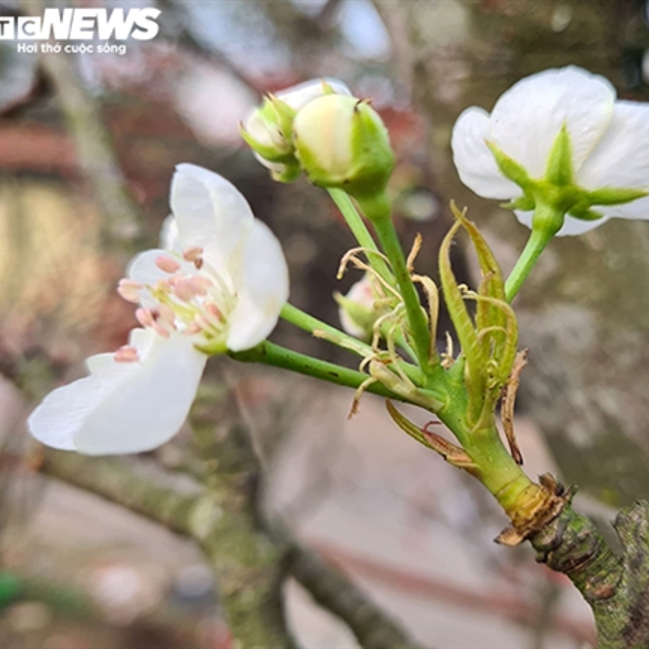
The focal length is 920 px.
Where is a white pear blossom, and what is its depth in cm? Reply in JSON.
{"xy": [176, 324], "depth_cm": 11.0}
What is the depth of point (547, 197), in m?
0.120
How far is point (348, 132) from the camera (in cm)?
9.7
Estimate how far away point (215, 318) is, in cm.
10.7
